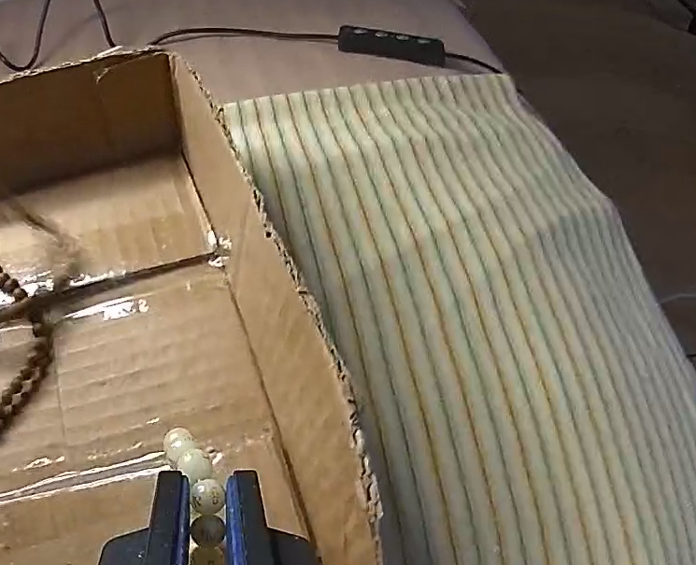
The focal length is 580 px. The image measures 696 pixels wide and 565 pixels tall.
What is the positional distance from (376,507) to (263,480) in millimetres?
68

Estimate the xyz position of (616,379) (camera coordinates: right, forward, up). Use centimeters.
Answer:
(12.2, 23.5, -3.9)

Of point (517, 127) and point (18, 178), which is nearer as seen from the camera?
point (18, 178)

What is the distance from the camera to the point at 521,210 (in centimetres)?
27.7

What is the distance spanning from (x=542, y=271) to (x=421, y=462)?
111 mm

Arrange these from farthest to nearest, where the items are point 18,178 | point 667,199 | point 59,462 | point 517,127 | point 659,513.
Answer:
point 667,199 → point 517,127 → point 18,178 → point 659,513 → point 59,462

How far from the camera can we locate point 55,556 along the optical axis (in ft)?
0.52

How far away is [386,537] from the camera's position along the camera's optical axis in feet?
0.61

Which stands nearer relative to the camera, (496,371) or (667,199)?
(496,371)

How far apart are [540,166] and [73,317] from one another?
9.78 inches

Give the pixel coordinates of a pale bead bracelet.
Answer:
(205, 505)

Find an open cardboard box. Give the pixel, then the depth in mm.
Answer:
[276, 272], 178 mm

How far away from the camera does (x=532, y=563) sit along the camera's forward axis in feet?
0.61

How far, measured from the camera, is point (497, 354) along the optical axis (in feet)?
0.76

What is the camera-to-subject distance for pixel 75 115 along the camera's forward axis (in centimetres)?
24.2

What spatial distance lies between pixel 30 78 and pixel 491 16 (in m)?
1.10

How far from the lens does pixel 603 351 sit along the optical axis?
24.1cm

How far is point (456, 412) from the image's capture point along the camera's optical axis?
215mm

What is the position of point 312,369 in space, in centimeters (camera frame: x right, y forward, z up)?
(-1.0, 16.5, -2.5)
